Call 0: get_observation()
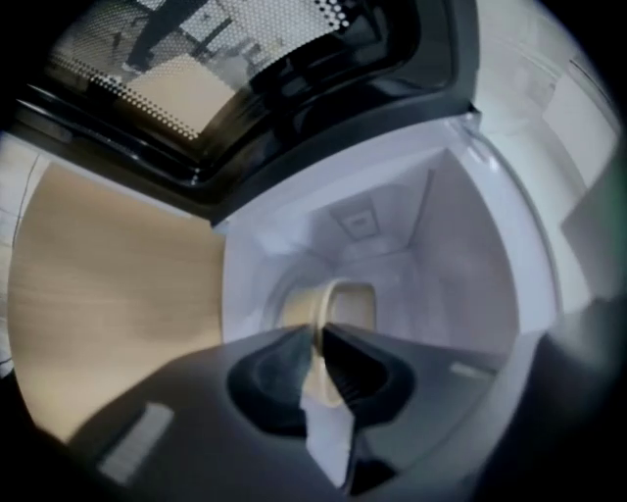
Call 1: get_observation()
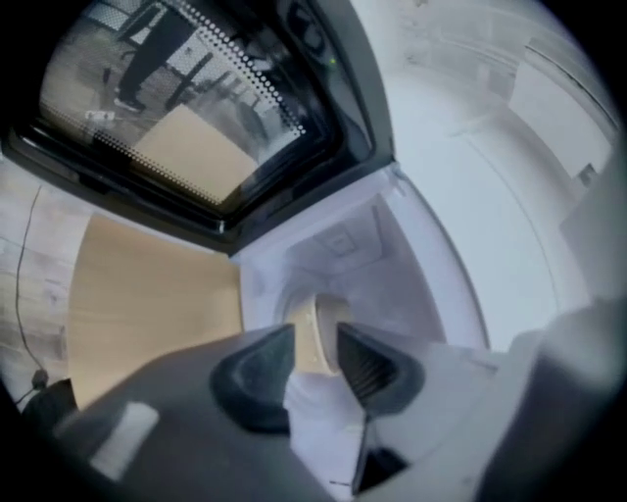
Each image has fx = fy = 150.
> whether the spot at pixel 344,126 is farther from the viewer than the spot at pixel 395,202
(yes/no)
no
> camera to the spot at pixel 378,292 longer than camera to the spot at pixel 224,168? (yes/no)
yes
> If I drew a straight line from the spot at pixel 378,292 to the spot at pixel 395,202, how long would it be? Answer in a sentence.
Going straight from the spot at pixel 378,292 to the spot at pixel 395,202 covers 26.9cm.
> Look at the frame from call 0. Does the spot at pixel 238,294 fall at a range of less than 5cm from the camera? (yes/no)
no
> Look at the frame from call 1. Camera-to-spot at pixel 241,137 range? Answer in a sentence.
Relative to the camera, the spot at pixel 241,137 sits at a depth of 8.8cm.
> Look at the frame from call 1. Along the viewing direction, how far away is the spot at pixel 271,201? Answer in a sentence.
Seen from the camera, the spot at pixel 271,201 lies at a depth of 13.9cm.
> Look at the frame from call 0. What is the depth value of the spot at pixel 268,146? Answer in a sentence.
The distance between the lens and the spot at pixel 268,146 is 8.0cm.
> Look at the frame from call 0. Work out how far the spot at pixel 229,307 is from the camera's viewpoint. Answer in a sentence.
The spot at pixel 229,307 is at a depth of 12.0cm.
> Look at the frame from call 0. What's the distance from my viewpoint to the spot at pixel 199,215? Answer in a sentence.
The spot at pixel 199,215 appears at a camera distance of 12.1cm.
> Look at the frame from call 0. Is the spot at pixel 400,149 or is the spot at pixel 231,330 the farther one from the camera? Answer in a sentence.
Depth comparison of the spot at pixel 400,149 and the spot at pixel 231,330: the farther is the spot at pixel 231,330.
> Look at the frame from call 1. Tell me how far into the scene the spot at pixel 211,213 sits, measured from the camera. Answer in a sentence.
The spot at pixel 211,213 is at a depth of 13.7cm.
